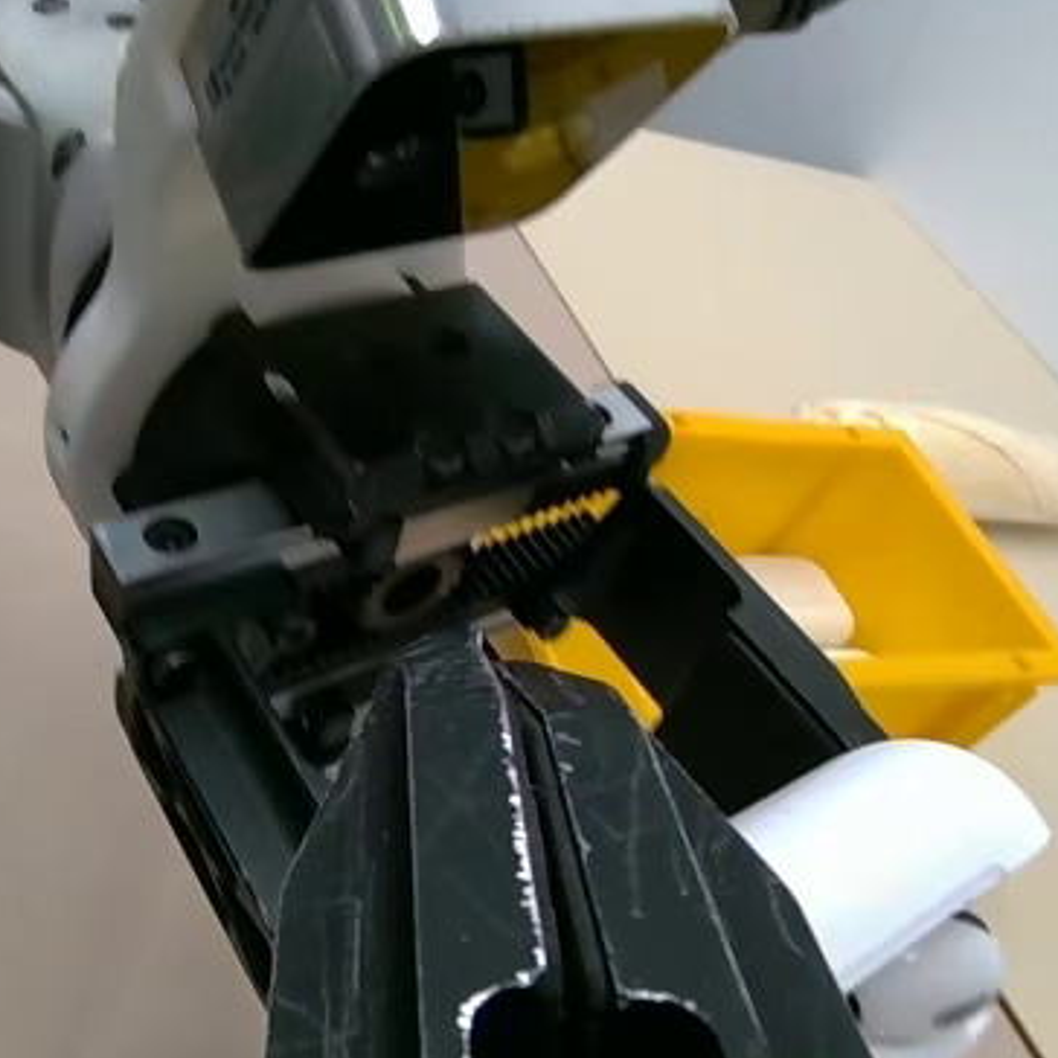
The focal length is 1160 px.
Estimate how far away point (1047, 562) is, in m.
0.551
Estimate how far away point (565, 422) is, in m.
0.148
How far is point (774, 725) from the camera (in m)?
0.143
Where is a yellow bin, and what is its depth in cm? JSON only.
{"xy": [847, 521], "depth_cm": 43.6}
